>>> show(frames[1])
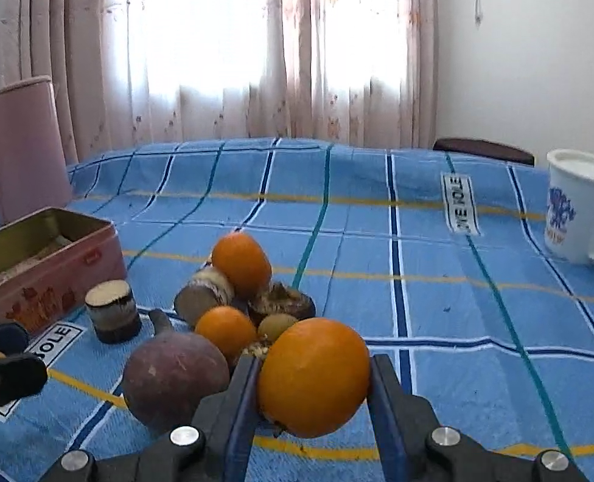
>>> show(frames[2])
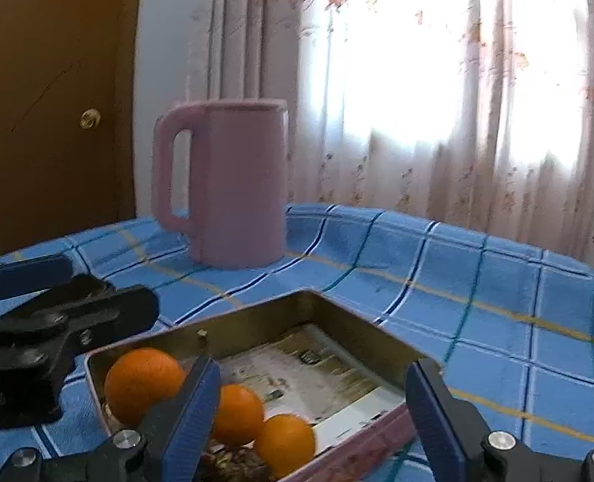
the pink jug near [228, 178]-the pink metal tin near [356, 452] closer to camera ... pink metal tin
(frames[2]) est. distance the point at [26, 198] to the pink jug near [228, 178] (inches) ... 32
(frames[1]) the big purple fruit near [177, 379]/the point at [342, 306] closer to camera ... big purple fruit near [177, 379]
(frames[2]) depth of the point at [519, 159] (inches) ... 59
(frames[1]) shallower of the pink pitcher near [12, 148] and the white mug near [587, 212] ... white mug
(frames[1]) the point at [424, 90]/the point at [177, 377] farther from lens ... point at [424, 90]
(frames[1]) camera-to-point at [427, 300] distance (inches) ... 10
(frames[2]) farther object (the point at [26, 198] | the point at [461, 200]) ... point at [461, 200]
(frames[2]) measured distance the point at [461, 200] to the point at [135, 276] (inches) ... 50
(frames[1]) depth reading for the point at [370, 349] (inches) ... 8
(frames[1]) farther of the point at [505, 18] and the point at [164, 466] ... point at [505, 18]
